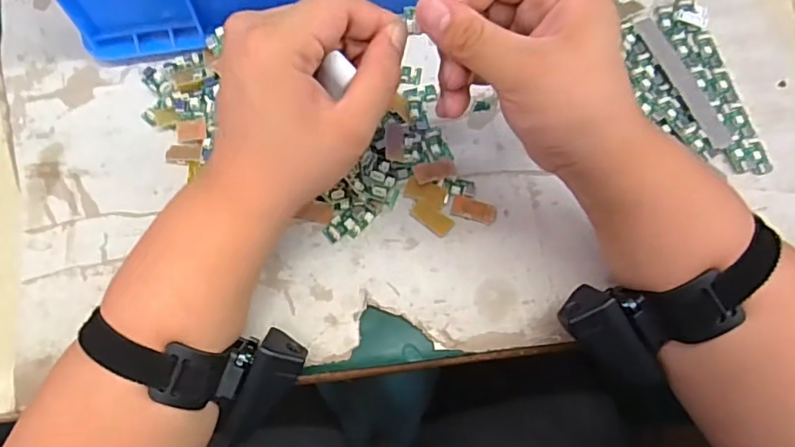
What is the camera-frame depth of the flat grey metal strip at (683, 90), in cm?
42.0
